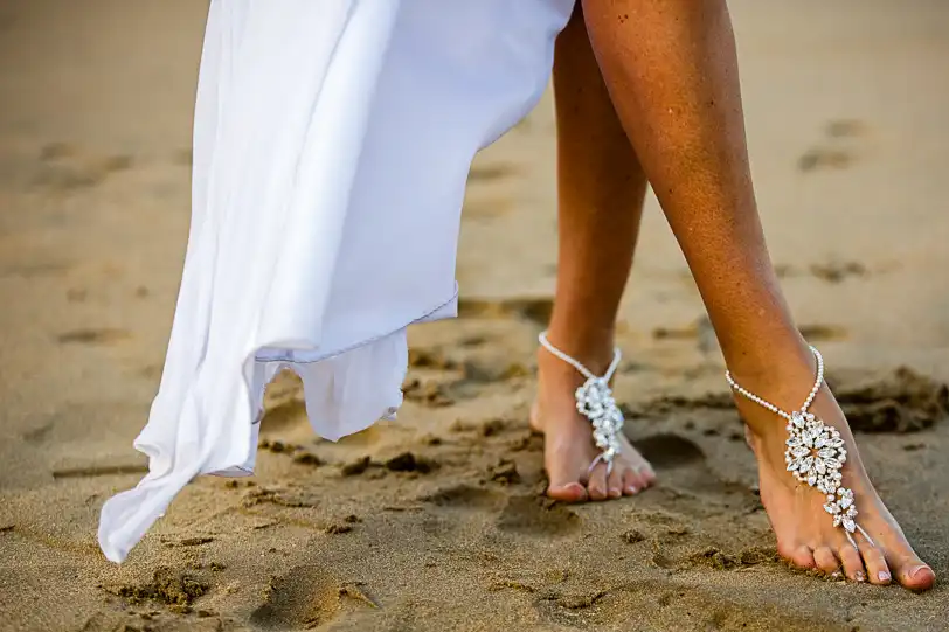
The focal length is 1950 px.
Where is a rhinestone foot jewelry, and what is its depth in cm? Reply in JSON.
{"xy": [816, 453], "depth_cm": 145.7}
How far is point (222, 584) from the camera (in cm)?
137.2
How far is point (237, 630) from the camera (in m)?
1.303
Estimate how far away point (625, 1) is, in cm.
139.6
